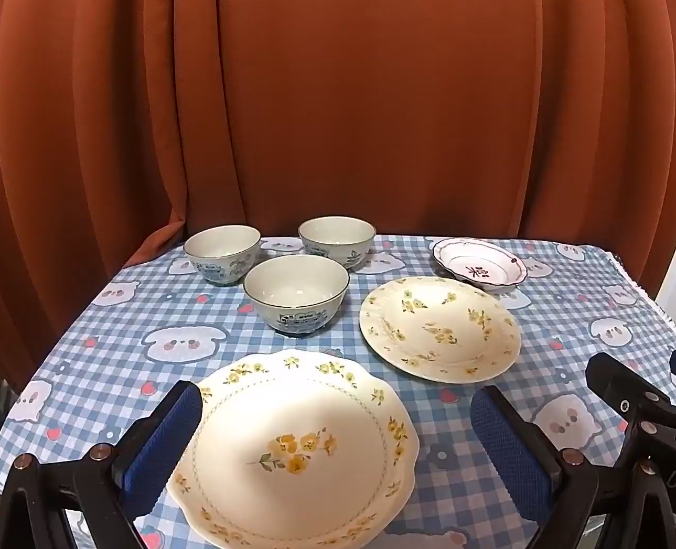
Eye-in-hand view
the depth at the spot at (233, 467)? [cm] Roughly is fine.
23 cm.
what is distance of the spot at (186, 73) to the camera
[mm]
440 mm.
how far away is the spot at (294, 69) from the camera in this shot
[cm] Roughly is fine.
48 cm.
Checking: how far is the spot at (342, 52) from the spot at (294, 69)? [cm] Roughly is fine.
9 cm.
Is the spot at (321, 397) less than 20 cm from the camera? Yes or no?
No.
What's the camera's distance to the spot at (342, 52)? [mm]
468 mm.
